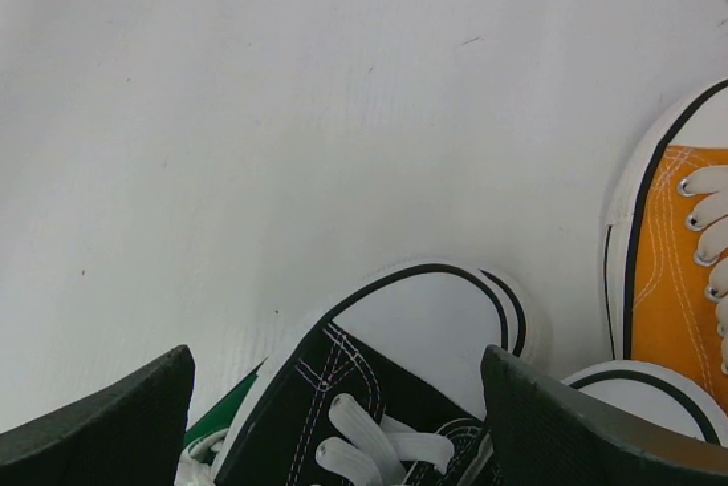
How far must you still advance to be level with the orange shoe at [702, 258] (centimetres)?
6.9cm.

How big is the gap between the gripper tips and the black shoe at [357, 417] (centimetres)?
3.9cm.

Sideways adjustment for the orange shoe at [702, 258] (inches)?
Right by 6.2in.

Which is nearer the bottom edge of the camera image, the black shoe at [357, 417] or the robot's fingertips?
The black shoe at [357, 417].

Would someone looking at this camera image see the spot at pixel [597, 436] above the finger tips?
No.

